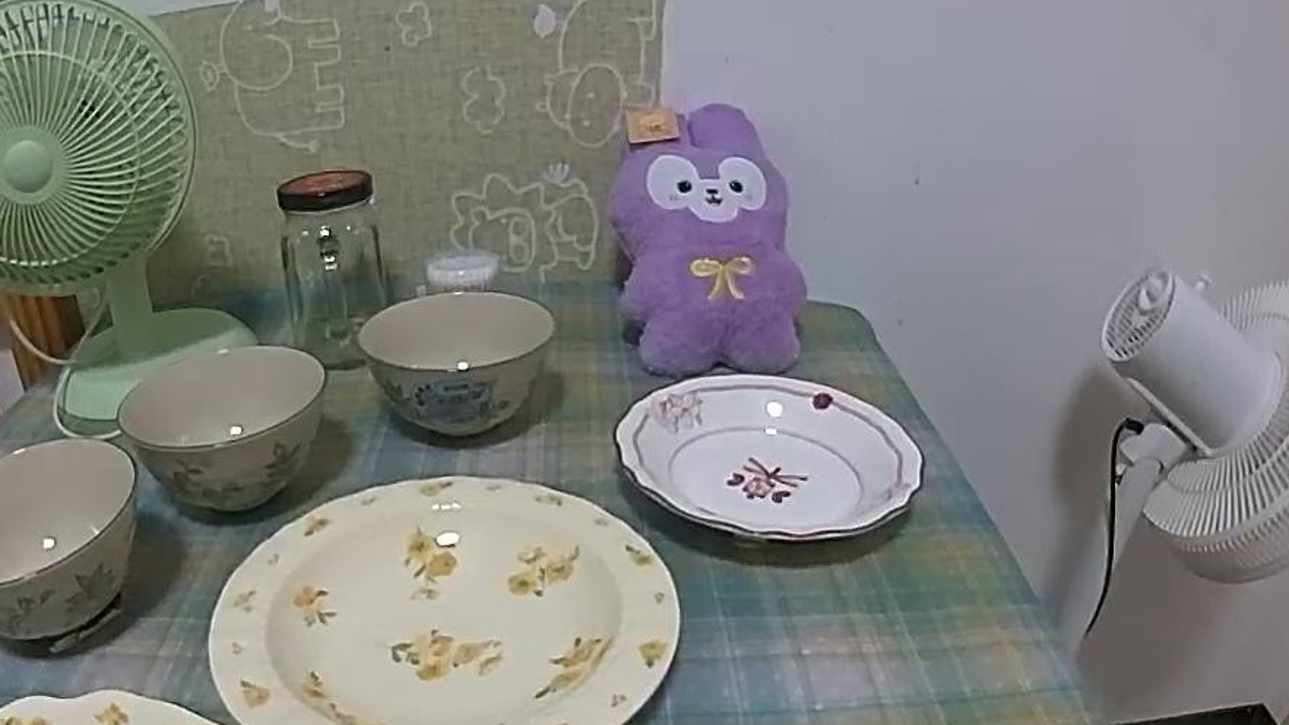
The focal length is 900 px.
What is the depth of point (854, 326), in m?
0.725
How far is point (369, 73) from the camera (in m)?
0.678
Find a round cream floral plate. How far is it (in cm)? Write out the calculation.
Location: (445, 632)
Edge pixels: (208, 658), (681, 615)
Size in the image = √((681 − 208)² + (658 − 615)²) = 475 px
Physical size ≈ 20.5 cm
Depth = focal length × physical size / size in the image = 900 × 20.5 / 475 = 38.8 cm
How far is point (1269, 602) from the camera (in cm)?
98.0
